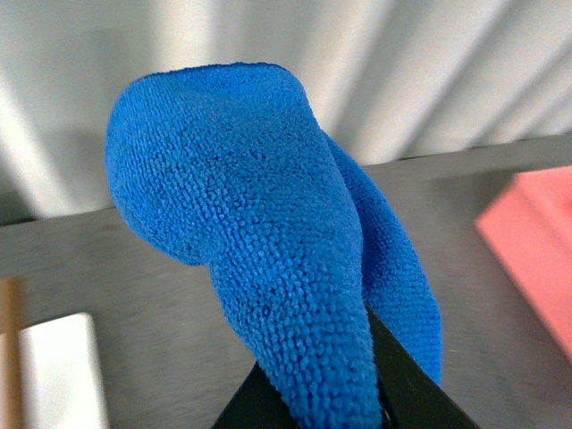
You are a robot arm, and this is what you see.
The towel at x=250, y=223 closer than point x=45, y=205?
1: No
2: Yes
2: Yes

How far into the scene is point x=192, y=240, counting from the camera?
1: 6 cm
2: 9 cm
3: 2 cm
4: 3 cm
2: 9 cm

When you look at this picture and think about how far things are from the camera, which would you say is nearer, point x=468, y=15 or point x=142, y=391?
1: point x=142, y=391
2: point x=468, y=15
1: point x=142, y=391

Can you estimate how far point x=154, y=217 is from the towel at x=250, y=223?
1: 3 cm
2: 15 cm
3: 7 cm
1: 3 cm

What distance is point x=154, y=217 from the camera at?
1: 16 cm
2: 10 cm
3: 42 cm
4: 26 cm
2: 10 cm

